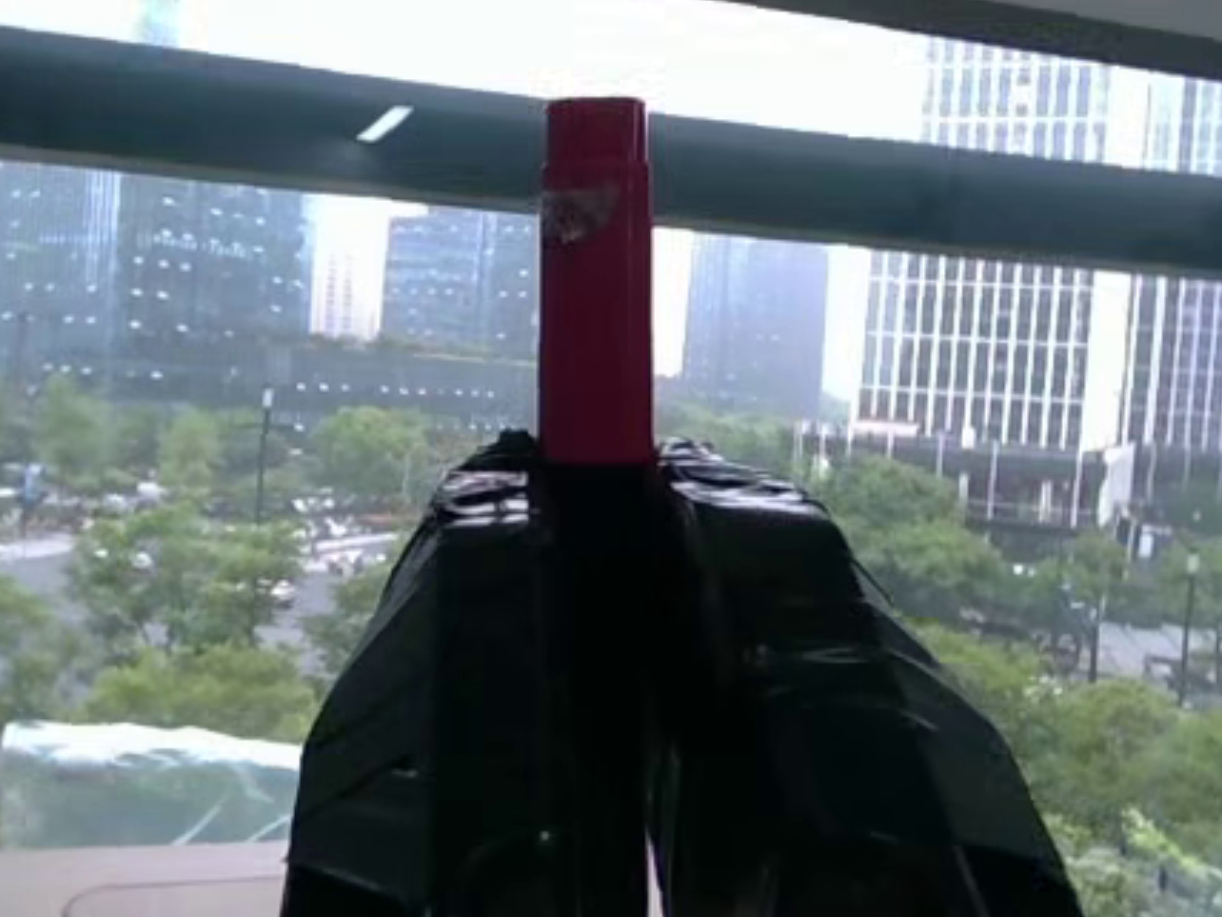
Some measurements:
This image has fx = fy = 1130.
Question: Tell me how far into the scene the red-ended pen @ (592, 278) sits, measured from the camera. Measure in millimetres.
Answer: 91 mm

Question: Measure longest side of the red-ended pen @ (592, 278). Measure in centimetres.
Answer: 3.0 cm

